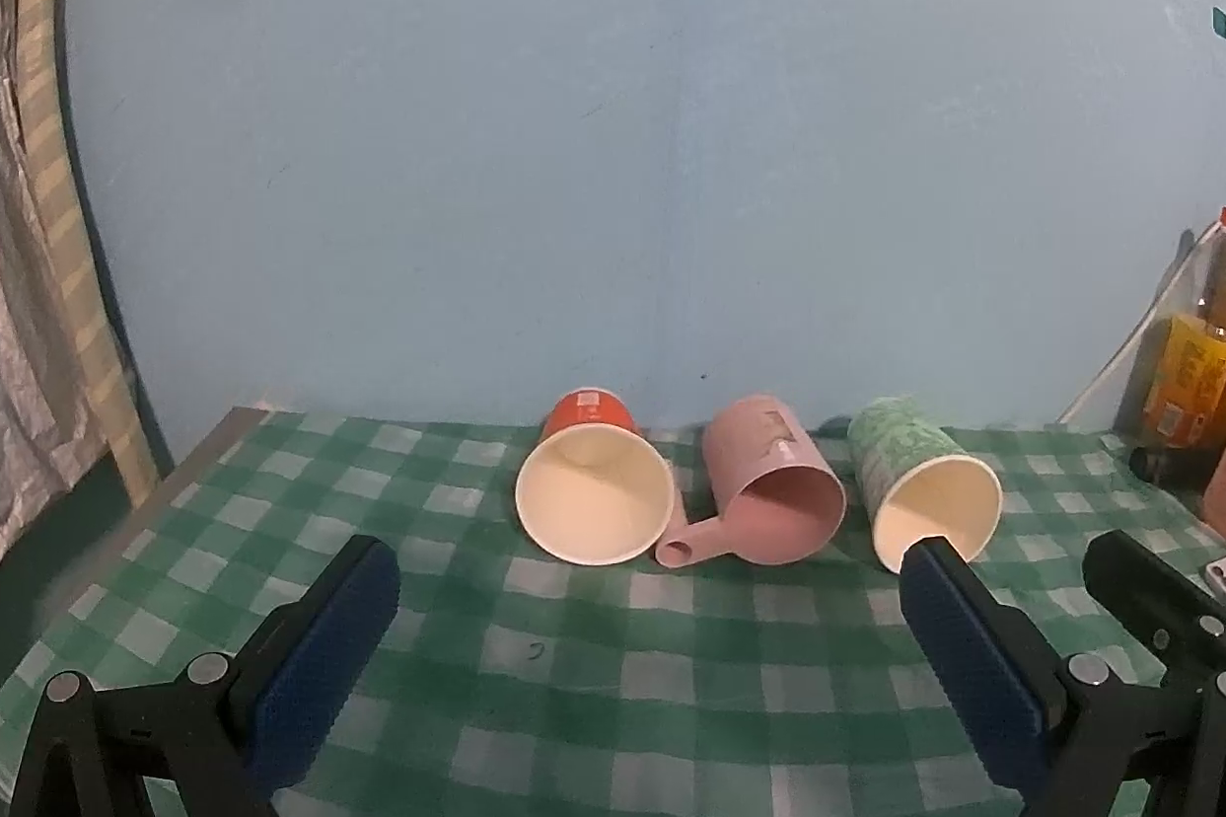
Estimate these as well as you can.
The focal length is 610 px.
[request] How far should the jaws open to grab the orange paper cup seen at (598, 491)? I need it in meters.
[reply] about 0.087 meters
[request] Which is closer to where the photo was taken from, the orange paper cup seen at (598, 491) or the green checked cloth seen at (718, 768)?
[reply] the green checked cloth
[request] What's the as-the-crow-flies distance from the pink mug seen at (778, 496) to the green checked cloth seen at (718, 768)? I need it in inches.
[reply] about 7.2 inches
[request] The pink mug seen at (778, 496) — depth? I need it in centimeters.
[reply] about 37.1 centimeters
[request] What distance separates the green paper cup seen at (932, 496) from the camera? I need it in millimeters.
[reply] about 374 millimeters
